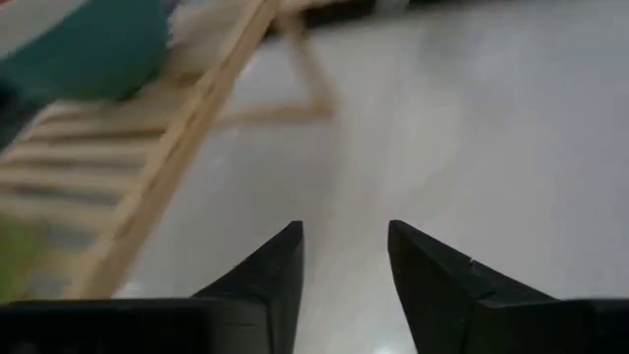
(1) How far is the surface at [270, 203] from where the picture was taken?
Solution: 392 millimeters
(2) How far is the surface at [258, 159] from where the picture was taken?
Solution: 444 millimeters
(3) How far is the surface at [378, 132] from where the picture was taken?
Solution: 377 millimeters
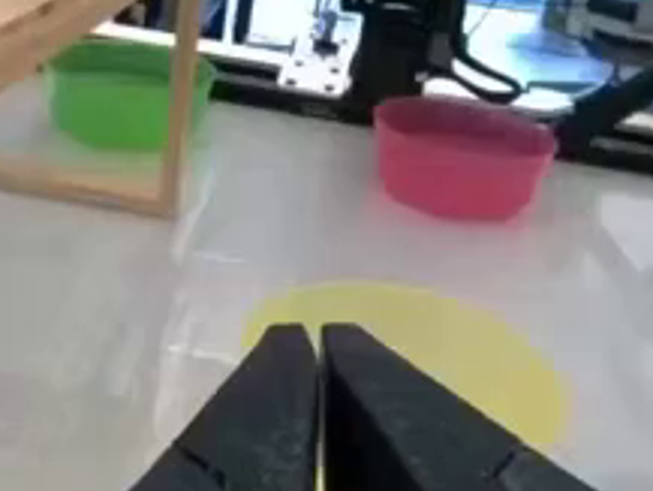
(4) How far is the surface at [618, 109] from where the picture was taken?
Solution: 811 millimeters
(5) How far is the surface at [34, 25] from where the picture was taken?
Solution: 256 millimeters
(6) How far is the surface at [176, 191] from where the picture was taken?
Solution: 596 millimeters
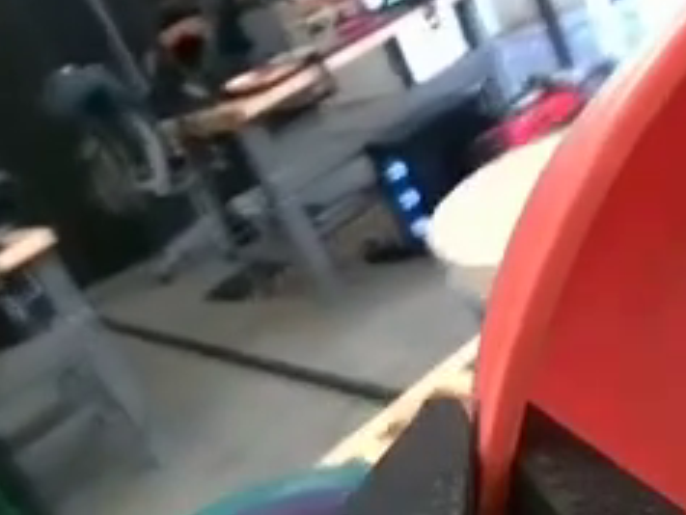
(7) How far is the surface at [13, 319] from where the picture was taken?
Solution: 3361 millimeters
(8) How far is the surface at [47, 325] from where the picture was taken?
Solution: 3405 millimeters
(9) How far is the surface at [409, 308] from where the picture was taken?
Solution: 3621 millimeters
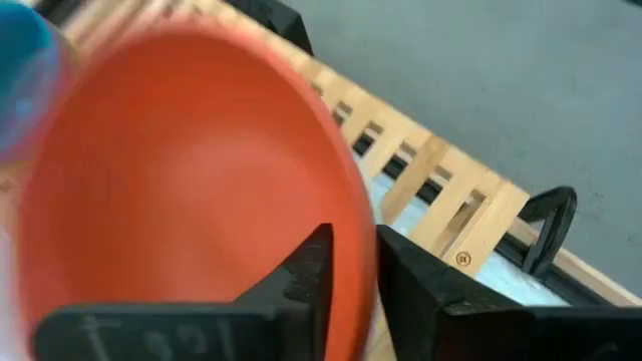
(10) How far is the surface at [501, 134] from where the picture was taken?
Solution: 1145 millimeters
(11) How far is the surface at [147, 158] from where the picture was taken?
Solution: 162 millimeters
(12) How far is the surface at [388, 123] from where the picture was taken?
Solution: 216 millimeters
